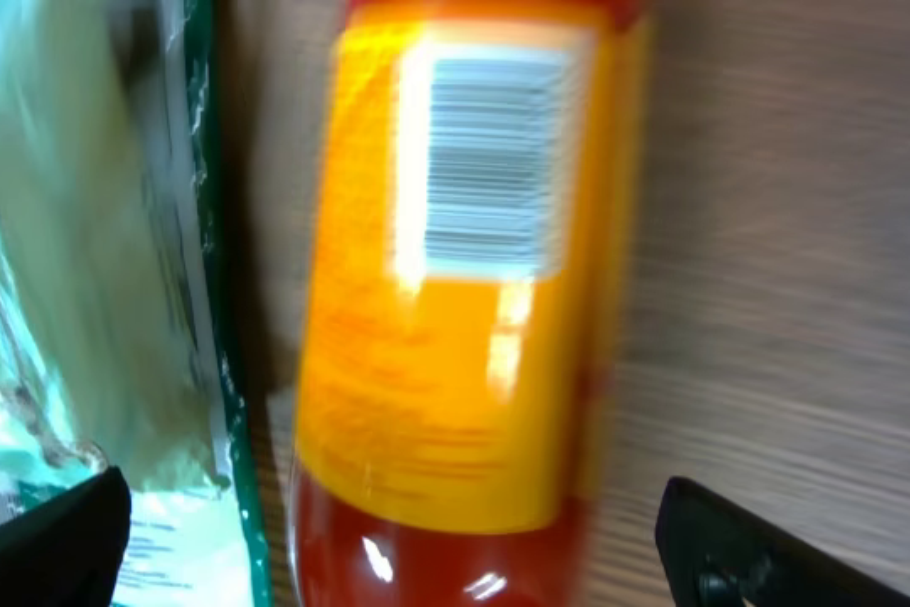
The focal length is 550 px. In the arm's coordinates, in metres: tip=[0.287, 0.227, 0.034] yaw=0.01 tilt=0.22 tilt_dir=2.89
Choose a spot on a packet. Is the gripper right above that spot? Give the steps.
Packet: pixel (46, 334)
Where the gripper would land: (393, 502)
Gap right in the picture ≈ -0.071 m
Gap up in the picture ≈ 0.023 m
Picture right, in the arm's axes = (cos(yaw), sin(yaw)) = (cos(0.01), sin(0.01)) = (1.000, 0.010)
Picture up, in the arm's axes = (-sin(yaw), cos(yaw)) = (-0.010, 1.000)
Move = gap right × picture right + gap up × picture up = -0.071 × (1.000, 0.010) + 0.023 × (-0.010, 1.000) = (-0.071, 0.022) m
Target = tip + move = (0.287, 0.227) + (-0.071, 0.022) = (0.216, 0.249) m
Length of the move = √((-0.071)² + 0.022²) = 0.074 m
Lined up (within 0.02 m)? 0.074 ≥ 0.02, so no
